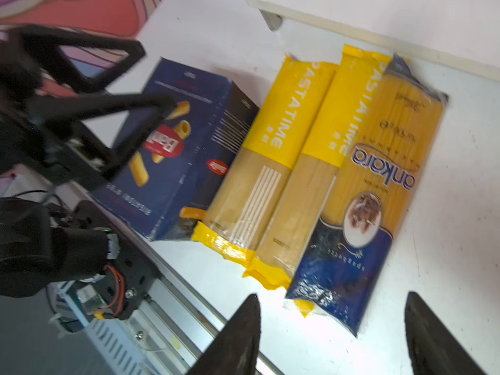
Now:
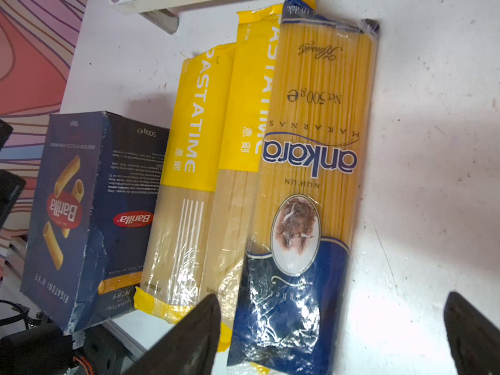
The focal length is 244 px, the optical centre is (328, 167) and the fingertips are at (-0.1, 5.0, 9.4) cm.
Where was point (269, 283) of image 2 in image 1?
[335, 247]
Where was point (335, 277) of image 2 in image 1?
[380, 258]
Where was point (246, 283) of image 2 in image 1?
[315, 242]
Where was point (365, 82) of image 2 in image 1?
[431, 133]
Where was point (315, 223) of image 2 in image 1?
[378, 216]
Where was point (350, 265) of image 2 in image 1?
[389, 254]
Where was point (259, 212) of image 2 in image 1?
[337, 195]
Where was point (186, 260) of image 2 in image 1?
[254, 213]
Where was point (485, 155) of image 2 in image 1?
[498, 208]
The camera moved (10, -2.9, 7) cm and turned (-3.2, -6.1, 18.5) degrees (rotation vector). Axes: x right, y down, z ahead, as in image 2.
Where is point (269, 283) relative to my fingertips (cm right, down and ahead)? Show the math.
Match in image 1: (335, 247)
Lens distortion: small
Without the rotation = (335, 247) rotated by (3.2, 6.1, -18.5) degrees = (383, 223)
Disparity in x = 383 - 269 = 114 px
Pixels from centre = 383 - 328 = 55 px
Depth = (focal length × move right - pixels from centre × move ahead) / disparity = (244 × 10 - 55 × 7) / 114 = (2440 - 385) / 114 = 2055 / 114 = 18.0 cm
Right of the camera ≈ -4.3 cm
Down from the camera ≈ 8.1 cm
From the fingertips = (right, down, depth) - fingertips = (-4.3, 8.1, 18.0) - (-0.1, 5.0, 9.4) = (-4.2, 3.1, 8.6) cm
Between the fingers? no
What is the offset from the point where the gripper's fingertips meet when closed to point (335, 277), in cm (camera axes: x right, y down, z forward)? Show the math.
Match in image 1: (380, 258)
Lens distortion: small
Without the rotation = (380, 258) rotated by (3.2, 6.1, -18.5) degrees = (431, 220)
Disparity in x = 431 - 335 = 96 px
Pixels from centre = 431 - 328 = 103 px
Depth = (focal length × move right - pixels from centre × move ahead) / disparity = (244 × 10 - 103 × 7) / 96 = (2440 - 721) / 96 = 1719 / 96 = 17.9 cm
Right of the camera ≈ 0.5 cm
Down from the camera ≈ 7.6 cm
From the fingertips = (right, down, depth) - fingertips = (0.5, 7.6, 17.9) - (-0.1, 5.0, 9.4) = (0.6, 2.6, 8.5) cm
Between the fingers? no
